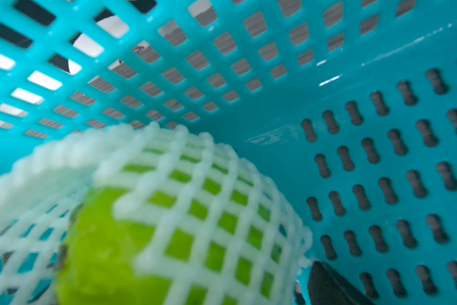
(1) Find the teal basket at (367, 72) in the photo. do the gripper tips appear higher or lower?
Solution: Lower
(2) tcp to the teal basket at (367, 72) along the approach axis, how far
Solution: 33 millimeters
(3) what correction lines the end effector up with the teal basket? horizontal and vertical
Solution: Right: 65 millimeters; up: 68 millimeters
